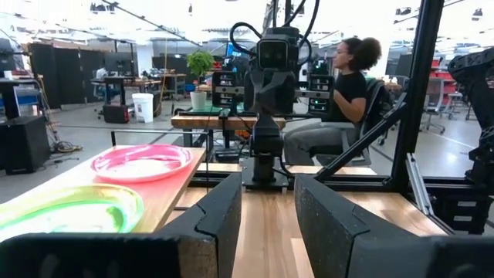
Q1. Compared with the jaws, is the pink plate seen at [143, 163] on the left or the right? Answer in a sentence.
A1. For alignment with the pink plate seen at [143, 163], the direction of travel is left.

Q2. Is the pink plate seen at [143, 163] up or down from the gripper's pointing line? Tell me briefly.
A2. Move down.

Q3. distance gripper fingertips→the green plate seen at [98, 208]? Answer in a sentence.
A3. The straight-line distance between the gripper tips and the green plate seen at [98, 208] is 272 millimetres.

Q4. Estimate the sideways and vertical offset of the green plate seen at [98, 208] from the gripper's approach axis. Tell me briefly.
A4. Move 190 millimetres left and 121 millimetres down.

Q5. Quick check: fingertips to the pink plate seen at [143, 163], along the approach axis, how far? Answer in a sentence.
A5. The approach-axis offset between the TCP and the pink plate seen at [143, 163] is 298 millimetres.

